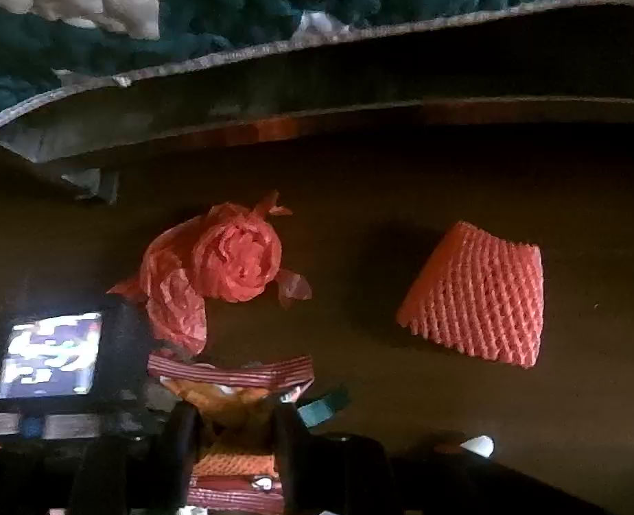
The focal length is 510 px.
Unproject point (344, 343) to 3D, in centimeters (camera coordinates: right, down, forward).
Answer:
(2.0, 6.1, 36.7)

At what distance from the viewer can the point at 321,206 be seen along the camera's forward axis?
0.389 m

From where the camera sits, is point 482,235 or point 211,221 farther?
point 211,221

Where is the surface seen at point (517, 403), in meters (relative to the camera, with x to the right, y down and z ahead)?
(0.138, 0.095, 0.322)

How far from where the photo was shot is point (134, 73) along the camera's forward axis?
0.230 metres

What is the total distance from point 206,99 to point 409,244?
171 mm

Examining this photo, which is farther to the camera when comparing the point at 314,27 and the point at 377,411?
the point at 377,411

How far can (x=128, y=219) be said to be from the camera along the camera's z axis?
0.444 metres

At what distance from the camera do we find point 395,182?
375mm

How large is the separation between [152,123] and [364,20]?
19.6 centimetres

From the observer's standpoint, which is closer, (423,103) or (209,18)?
(209,18)

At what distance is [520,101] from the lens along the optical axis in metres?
0.266

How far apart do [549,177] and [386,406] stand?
0.199 metres

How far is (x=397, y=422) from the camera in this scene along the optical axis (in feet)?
1.131

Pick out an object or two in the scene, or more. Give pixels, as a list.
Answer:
- red foam net sleeve (474, 300)
- orange snack wrapper (235, 376)

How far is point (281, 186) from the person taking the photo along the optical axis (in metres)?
0.402

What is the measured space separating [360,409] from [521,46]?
0.258m

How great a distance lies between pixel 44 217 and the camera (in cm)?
48.3
